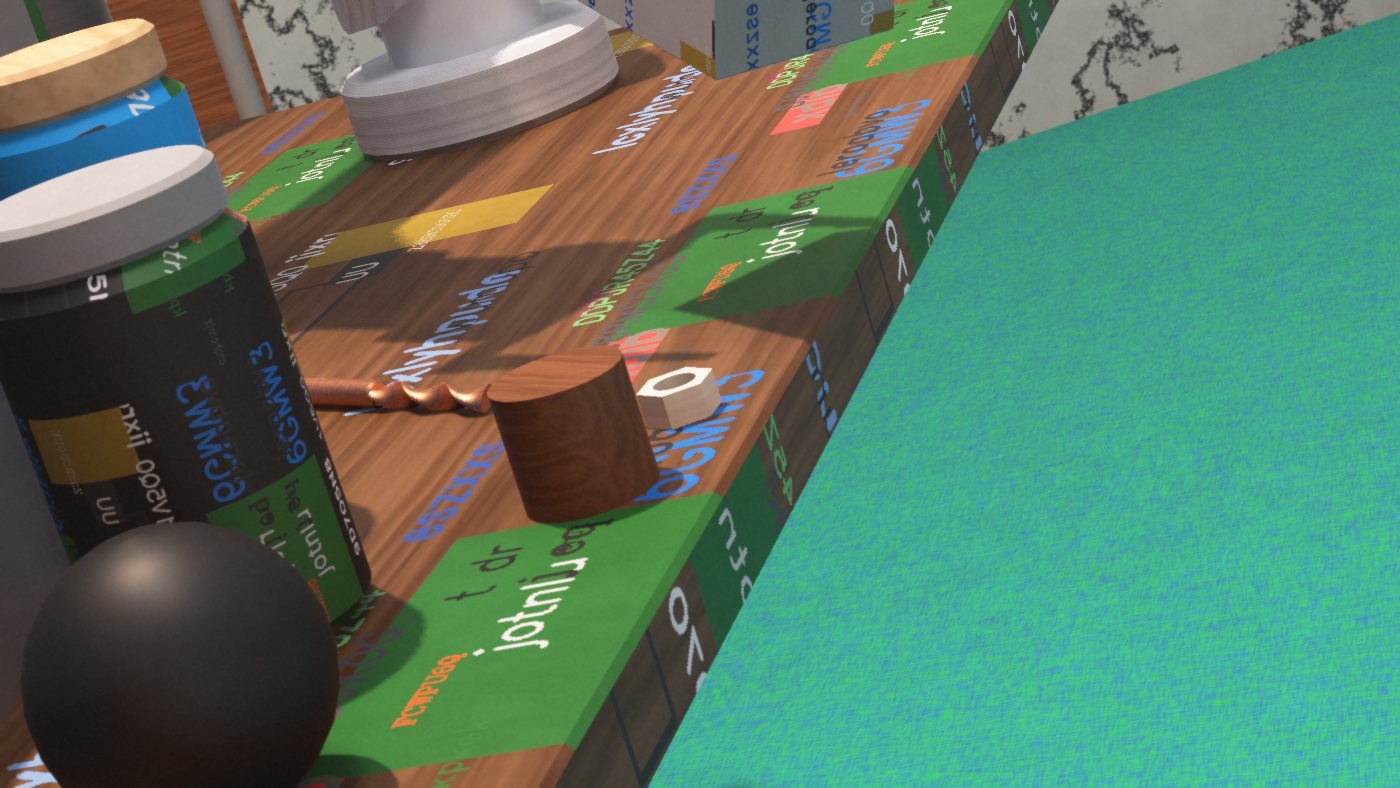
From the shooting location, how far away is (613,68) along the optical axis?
1.278m

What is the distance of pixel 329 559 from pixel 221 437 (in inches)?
1.73

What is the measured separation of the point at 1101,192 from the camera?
400.1cm

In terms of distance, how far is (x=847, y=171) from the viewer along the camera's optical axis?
3.300ft

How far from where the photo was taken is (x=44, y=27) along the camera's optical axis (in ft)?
3.929

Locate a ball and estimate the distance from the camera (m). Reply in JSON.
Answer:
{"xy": [180, 665], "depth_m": 0.578}

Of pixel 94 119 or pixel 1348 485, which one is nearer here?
pixel 94 119

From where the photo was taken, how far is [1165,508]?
2.852m

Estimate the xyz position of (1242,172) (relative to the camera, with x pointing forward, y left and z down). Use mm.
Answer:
(3893, -736, -300)

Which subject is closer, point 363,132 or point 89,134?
point 89,134

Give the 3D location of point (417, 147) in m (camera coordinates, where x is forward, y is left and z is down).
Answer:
(1.245, 0.123, -0.107)

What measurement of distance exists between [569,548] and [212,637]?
0.154 m

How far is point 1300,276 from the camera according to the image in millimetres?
3408

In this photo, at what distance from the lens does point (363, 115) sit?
49.56 inches

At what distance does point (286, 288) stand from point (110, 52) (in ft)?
1.110

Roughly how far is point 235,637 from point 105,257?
0.122 m

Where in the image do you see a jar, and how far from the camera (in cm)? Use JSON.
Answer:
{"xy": [164, 369], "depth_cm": 67.0}

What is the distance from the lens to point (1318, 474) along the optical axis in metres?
2.821

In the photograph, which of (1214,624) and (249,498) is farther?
(1214,624)
